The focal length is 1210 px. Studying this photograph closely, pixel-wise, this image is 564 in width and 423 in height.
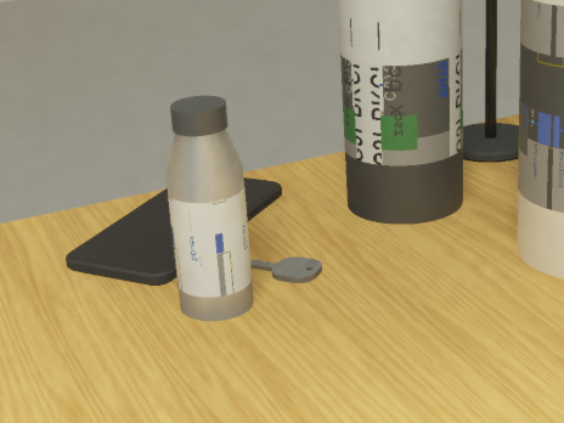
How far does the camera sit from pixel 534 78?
0.664 meters

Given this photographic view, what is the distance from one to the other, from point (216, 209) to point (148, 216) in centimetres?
15.9

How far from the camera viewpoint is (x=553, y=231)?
0.684 m

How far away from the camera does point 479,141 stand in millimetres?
885

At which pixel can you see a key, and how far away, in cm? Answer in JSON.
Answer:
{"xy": [291, 269], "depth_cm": 71.5}

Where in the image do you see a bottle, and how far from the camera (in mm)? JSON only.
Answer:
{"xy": [208, 213], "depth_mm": 643}

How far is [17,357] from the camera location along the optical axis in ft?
2.107

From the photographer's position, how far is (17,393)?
60.8 cm

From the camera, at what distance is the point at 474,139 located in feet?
2.920

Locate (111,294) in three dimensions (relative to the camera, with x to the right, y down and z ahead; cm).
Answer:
(-10.1, 4.9, 70.7)

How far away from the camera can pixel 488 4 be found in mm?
852

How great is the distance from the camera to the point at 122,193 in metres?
2.845

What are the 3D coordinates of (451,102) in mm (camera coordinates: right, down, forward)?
(105, -67, 757)
